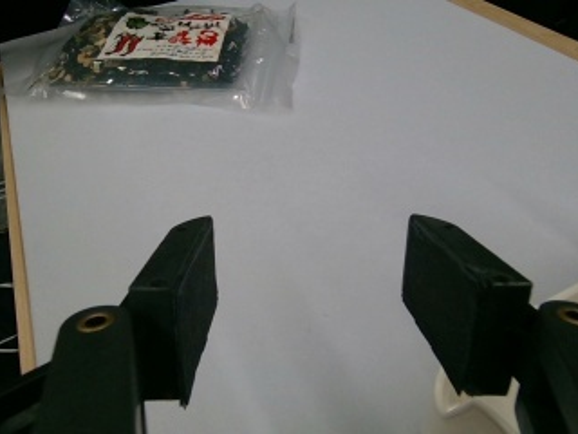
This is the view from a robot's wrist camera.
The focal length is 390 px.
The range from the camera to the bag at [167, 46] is 386 millimeters.
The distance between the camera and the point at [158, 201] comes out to 284 millimeters.
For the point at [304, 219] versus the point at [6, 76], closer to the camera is the point at [304, 219].
